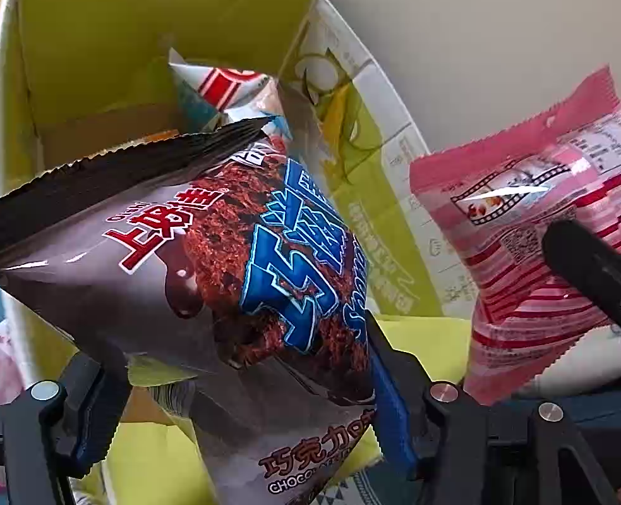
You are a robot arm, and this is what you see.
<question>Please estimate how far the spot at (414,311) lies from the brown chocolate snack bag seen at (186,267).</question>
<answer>About 263 mm</answer>
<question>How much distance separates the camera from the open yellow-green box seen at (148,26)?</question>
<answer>About 245 mm</answer>
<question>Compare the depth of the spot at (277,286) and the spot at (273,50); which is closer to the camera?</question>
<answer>The spot at (277,286)</answer>
